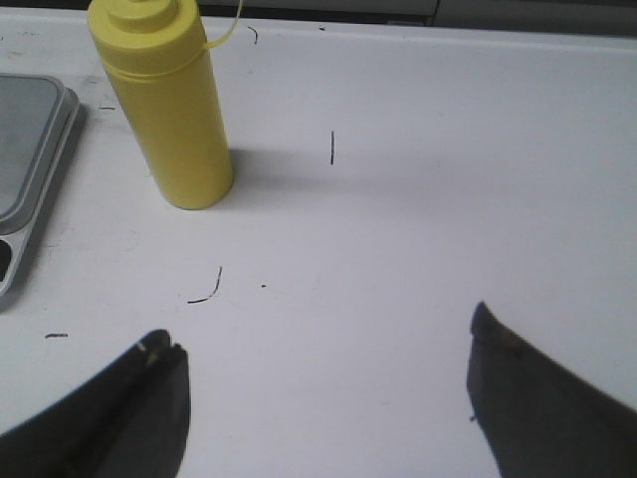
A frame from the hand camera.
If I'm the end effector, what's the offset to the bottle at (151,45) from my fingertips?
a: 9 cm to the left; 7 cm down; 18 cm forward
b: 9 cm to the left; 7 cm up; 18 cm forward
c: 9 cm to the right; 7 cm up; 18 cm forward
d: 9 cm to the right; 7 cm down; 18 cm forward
b: 9 cm to the left; 7 cm up; 18 cm forward
